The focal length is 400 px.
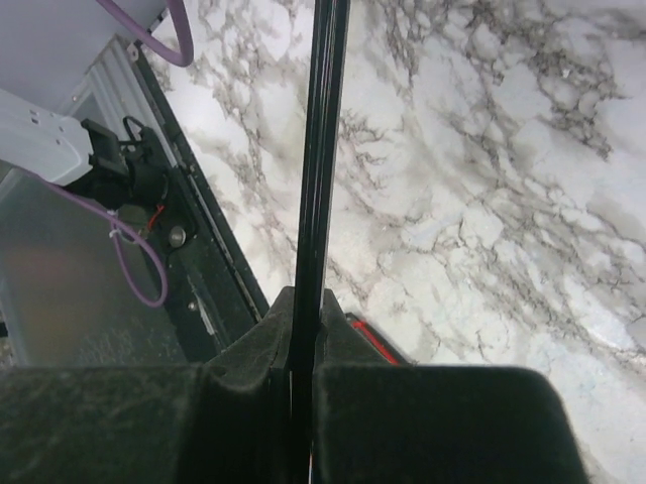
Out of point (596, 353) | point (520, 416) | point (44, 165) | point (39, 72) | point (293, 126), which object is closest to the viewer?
point (520, 416)

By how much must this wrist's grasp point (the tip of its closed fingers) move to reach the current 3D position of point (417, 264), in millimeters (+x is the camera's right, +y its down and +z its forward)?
(103, 2, 269)

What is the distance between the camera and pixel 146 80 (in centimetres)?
62.6

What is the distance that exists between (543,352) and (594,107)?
0.23 metres

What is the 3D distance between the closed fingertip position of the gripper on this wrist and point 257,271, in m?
0.36

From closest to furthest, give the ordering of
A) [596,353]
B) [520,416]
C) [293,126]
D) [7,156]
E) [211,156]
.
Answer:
[520,416] → [596,353] → [7,156] → [293,126] → [211,156]

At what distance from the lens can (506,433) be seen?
0.03 m

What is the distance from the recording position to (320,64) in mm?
83

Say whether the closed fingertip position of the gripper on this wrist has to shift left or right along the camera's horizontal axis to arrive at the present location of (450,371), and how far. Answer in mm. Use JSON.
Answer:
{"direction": "right", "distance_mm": 17}

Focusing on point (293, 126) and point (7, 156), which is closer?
point (7, 156)

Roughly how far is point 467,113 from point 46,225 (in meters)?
0.73

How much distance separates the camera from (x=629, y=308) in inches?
13.20

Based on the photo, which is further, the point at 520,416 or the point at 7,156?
the point at 7,156

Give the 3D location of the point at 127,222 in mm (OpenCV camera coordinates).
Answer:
(-307, -34, 611)

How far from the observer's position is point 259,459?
6.2cm

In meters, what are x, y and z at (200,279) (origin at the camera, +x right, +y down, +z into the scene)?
(-0.172, 0.049, 0.545)

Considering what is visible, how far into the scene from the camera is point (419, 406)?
0.03 m

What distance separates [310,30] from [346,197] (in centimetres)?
22.1

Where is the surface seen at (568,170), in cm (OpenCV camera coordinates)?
(22.4, -6.8, 36.2)

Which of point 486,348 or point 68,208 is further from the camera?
point 68,208

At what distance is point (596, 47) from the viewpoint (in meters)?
0.36

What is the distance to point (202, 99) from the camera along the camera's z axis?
1.863ft

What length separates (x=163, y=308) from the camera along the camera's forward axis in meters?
0.57

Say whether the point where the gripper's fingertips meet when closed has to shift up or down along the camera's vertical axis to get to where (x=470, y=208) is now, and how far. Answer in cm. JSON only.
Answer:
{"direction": "up", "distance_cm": 5.6}

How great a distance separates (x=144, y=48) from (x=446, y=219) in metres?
0.56

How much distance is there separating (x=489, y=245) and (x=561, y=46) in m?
0.20

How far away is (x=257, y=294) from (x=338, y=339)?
42.3 cm
